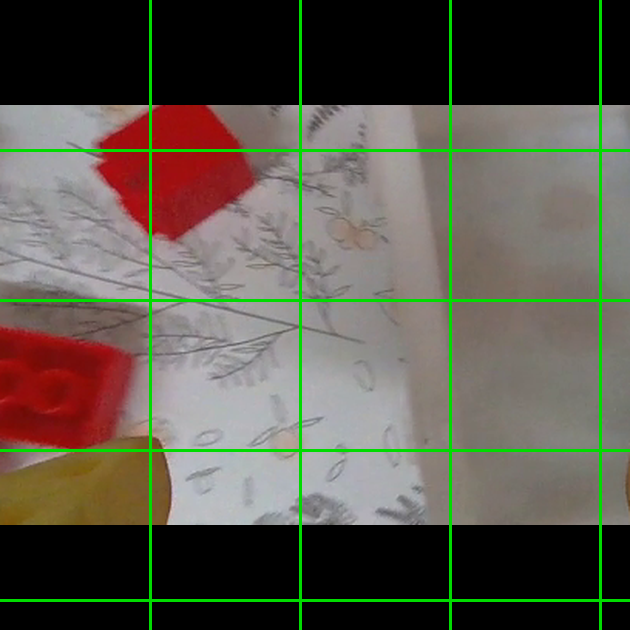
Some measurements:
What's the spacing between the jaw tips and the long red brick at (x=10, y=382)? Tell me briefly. About 0.146 m from the long red brick at (x=10, y=382).
